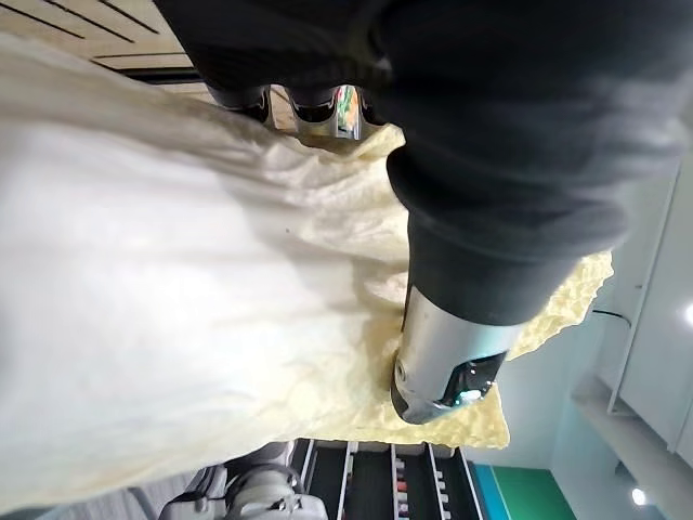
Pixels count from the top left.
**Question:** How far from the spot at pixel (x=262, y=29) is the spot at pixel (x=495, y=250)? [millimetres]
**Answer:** I get 63 millimetres.

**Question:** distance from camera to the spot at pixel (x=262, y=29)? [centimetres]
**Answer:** Estimated at 6.5 centimetres.

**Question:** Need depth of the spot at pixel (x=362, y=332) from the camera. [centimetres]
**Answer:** About 12.0 centimetres from the camera.

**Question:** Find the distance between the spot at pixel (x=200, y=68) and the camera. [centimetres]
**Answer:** Maybe 8.5 centimetres.

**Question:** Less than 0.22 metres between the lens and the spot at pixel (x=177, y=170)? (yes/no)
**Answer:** Yes

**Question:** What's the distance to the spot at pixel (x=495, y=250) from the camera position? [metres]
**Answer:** It's 0.062 metres away.

